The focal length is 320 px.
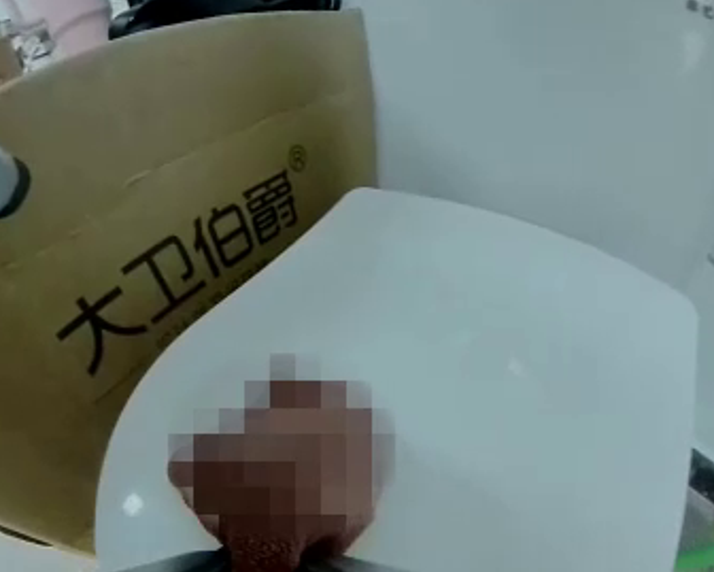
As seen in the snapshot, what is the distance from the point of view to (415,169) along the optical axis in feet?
1.261

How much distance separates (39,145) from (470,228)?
36.7 centimetres

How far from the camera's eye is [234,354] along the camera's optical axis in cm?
22.3

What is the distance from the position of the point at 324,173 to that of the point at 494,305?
0.344 meters

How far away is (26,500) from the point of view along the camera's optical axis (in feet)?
0.564

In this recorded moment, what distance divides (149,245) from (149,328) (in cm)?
9.2

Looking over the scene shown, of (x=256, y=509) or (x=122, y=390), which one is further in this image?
(x=122, y=390)

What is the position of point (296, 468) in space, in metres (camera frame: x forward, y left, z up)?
(0.096, 0.018, -0.062)

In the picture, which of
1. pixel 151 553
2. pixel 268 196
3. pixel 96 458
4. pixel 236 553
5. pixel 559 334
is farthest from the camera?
pixel 268 196

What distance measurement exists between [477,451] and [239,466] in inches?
5.21

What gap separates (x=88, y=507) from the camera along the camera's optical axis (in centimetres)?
23.8

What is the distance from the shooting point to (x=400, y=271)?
276 mm

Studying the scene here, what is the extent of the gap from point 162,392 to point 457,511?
0.674 ft

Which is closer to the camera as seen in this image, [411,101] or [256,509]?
[256,509]

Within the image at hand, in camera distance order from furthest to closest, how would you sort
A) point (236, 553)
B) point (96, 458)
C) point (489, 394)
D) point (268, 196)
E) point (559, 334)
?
1. point (268, 196)
2. point (96, 458)
3. point (559, 334)
4. point (489, 394)
5. point (236, 553)

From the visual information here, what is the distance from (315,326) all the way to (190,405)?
109 millimetres

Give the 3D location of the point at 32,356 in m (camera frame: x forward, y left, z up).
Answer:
(0.194, 0.290, -0.043)

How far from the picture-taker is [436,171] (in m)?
0.371

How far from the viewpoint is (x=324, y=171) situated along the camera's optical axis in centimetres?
49.6

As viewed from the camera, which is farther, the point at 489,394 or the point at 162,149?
the point at 162,149

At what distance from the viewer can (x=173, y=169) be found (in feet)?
0.970

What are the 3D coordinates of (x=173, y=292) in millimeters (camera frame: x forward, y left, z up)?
(323, 201, 2)

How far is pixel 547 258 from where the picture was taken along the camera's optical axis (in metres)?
0.273
